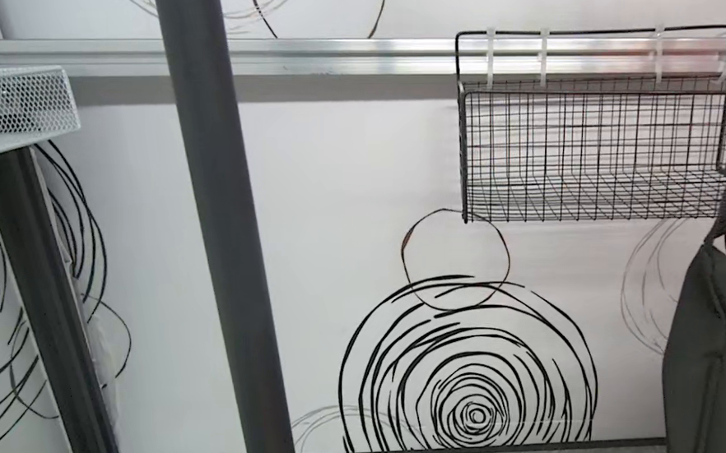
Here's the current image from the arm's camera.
**Question:** Is distance camera to pixel (x=709, y=382) smaller than 10cm? Yes or no?
**Answer:** No

**Question:** Estimate the camera's range to pixel (x=98, y=329). (in centimeters)
**Answer:** 70.5

**Question:** Work out how far pixel (x=106, y=86) is from the camera's viewpoint. (in centimeters)
**Answer:** 61.6

**Question:** what's the real distance pixel (x=106, y=86) to pixel (x=617, y=231)
(in centimeters)
**Answer:** 53.5

**Question:** Estimate depth: pixel (x=591, y=232). (in centimeters)
**Answer:** 57.7

